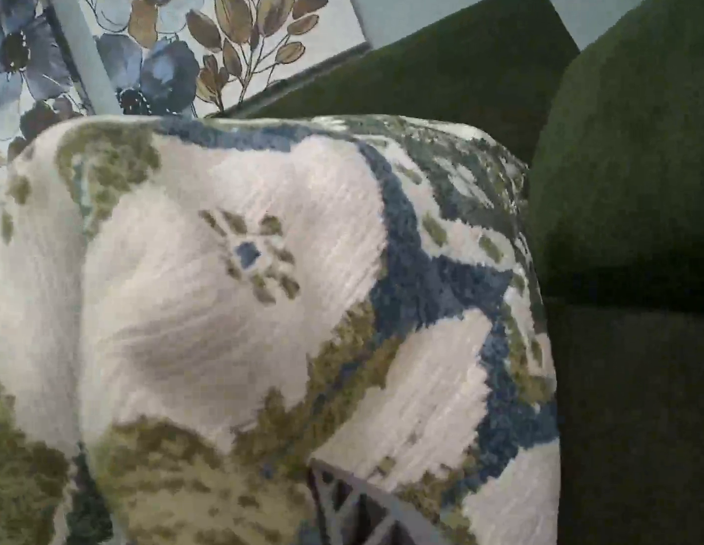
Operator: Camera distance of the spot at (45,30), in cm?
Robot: About 116.7 cm.
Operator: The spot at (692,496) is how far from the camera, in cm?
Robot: About 18.3 cm.
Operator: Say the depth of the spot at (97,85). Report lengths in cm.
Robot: About 119.9 cm.
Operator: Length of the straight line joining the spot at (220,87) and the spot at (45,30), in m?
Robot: About 0.533 m.
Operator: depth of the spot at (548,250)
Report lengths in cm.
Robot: About 46.6 cm.
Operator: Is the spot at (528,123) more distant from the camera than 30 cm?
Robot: Yes.
